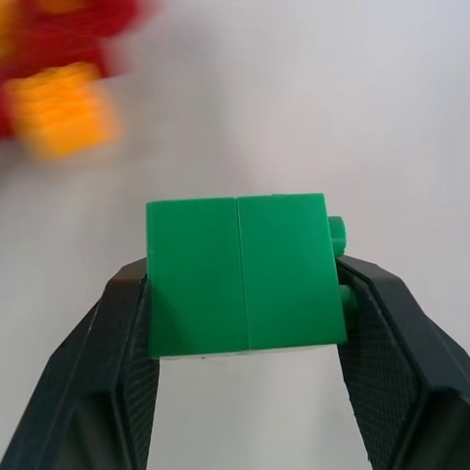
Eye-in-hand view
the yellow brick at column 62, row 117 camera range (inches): 5.9
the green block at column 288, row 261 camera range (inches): 3.2
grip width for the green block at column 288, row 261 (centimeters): 1.9
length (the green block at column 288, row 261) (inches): 1.3
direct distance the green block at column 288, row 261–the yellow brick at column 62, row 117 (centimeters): 11.4
